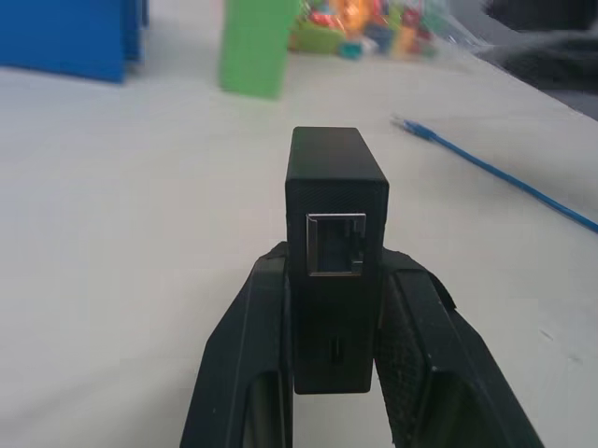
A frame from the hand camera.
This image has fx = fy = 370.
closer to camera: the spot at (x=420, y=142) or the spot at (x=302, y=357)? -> The spot at (x=302, y=357)
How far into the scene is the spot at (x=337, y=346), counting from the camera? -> Approx. 8.2 cm
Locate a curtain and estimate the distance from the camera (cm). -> There isn't a curtain in this view.
